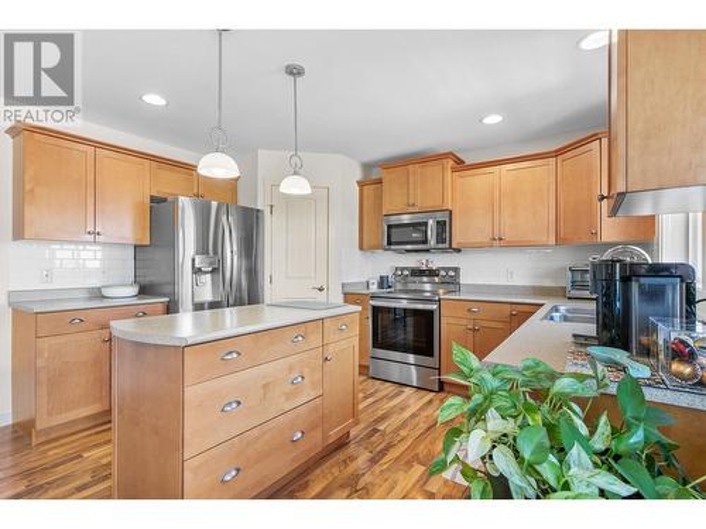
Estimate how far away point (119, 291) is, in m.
2.91
